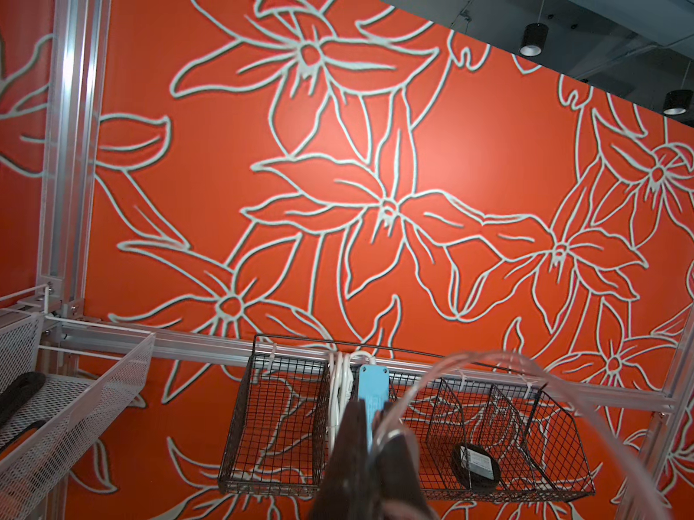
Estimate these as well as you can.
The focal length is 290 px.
Question: Ranking point <469, 183> and point <675, 475> by distance from the camera, which comes out farther?
A: point <675, 475>
B: point <469, 183>
Answer: A

Question: For this image, is point <679, 349> less than 26 cm away from the camera?
A: Yes
B: No
Answer: B

Question: Answer this for the image: point <442, 239> closer to the camera than point <644, 434>?
A: Yes
B: No
Answer: A

Question: In three-dimensional space, how far apart are point <442, 239> and point <469, 183>?
A: 14.9 cm
B: 10.1 cm
Answer: B

Question: Distance of point <92, 145> from the lens?
A: 40.6 cm
B: 5.1 cm
C: 20.3 cm
D: 10.1 cm
Answer: A

